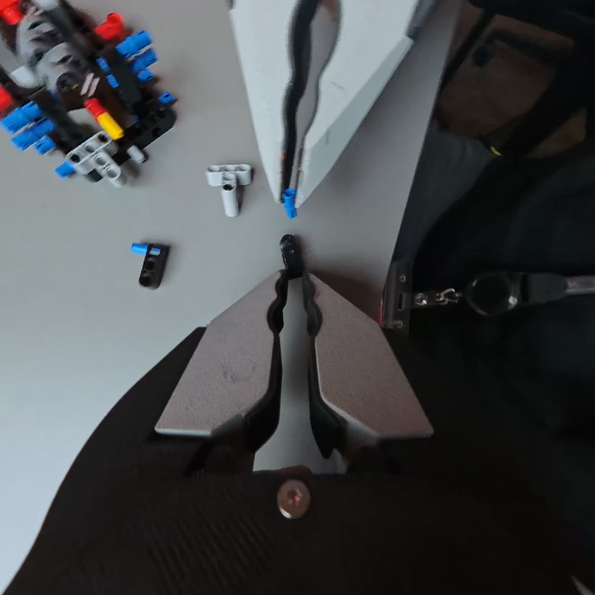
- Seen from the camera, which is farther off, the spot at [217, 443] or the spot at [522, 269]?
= spot at [522, 269]
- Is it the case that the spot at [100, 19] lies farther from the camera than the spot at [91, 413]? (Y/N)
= Y
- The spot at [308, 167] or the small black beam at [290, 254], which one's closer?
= spot at [308, 167]
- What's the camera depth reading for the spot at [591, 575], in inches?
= 5.7
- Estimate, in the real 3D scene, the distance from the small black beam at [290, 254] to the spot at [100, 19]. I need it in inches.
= 6.9
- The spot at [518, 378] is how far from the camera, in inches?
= 6.2
